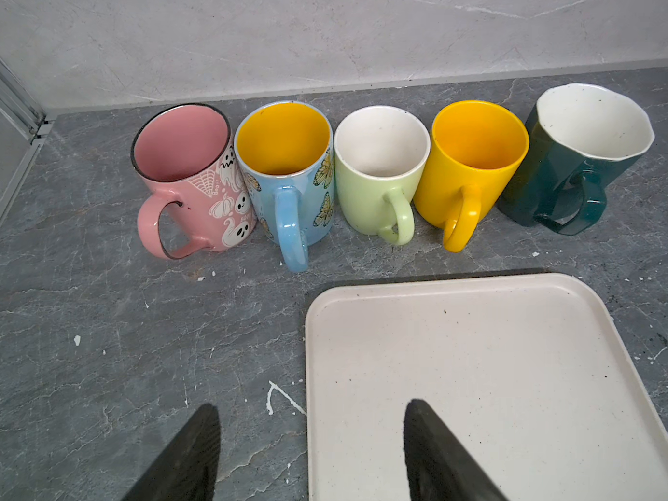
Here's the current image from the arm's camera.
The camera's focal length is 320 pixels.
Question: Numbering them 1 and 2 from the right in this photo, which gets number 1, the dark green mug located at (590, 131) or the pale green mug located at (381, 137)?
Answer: the dark green mug

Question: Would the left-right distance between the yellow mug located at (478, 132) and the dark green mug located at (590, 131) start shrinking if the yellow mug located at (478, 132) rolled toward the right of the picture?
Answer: yes

